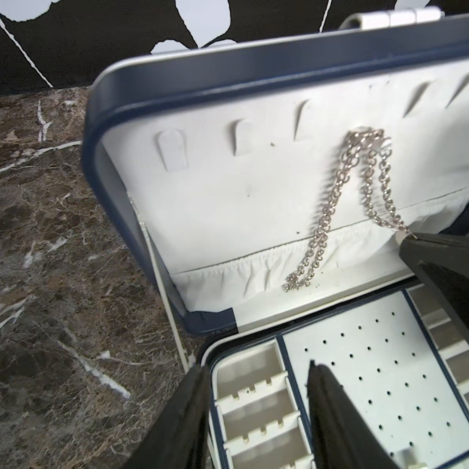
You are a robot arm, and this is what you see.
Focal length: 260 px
To center the raised lid located at (256, 73) on the tool axis, the gripper moves 1 millimeter left and 91 millimeters up.
To be in line with the tray located at (377, 366), the fingertips should slide 86 millimeters right.
The gathered pocket located at (234, 272) lies to the gripper's left.
Depth-wise, along the approach, the gathered pocket located at (234, 272) lies in front of the fingers by 78 millimeters.
